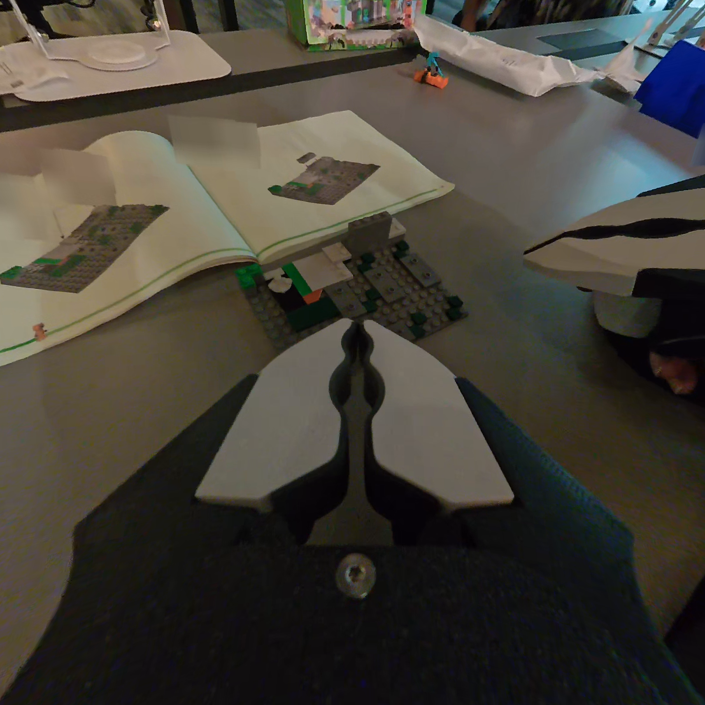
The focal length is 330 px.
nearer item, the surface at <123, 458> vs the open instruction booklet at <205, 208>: surface at <123, 458>
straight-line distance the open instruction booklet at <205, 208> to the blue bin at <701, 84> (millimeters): 656
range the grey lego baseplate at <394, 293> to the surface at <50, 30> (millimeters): 2426
